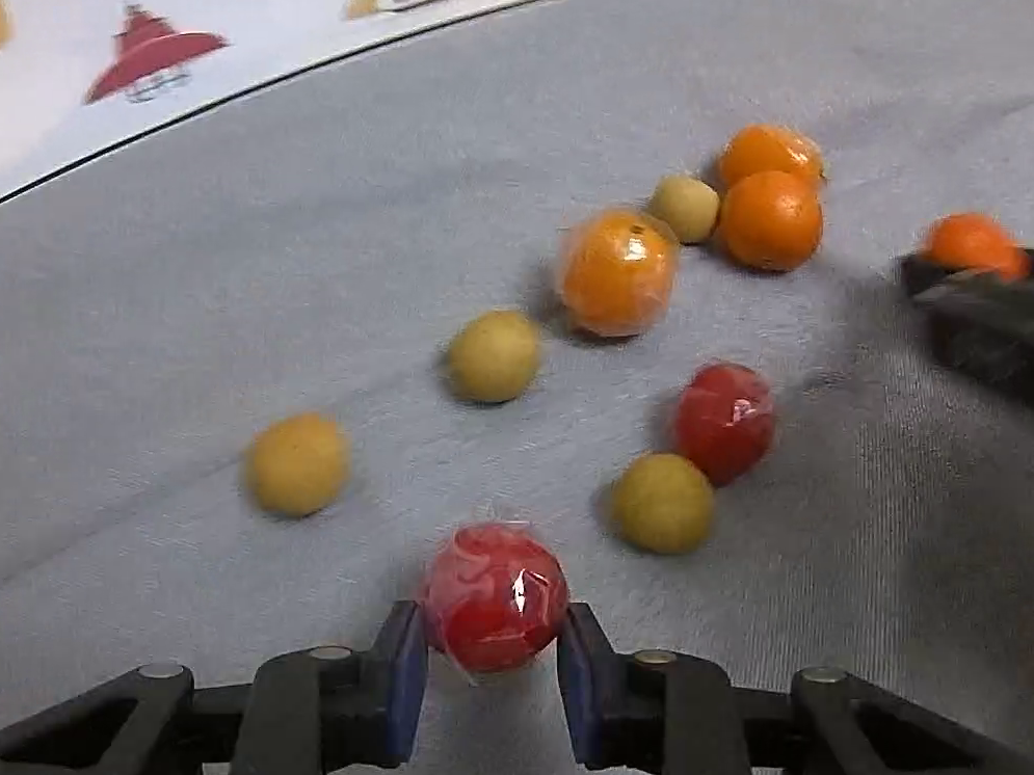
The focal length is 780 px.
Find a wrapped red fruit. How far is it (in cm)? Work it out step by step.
Position in the image: (496, 595)
Edges: (440, 651), (543, 545)
Size in the image = √((543 − 440)² + (651 − 545)²) = 148 px
Actual size ≈ 2.8 cm
Depth = focal length × actual size ÷ size in the image = 780 × 2.8 ÷ 148 = 14.8 cm
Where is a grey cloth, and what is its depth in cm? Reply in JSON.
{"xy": [104, 282], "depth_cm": 26.7}
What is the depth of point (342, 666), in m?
0.10
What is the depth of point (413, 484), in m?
0.22
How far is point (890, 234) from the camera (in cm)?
26.9
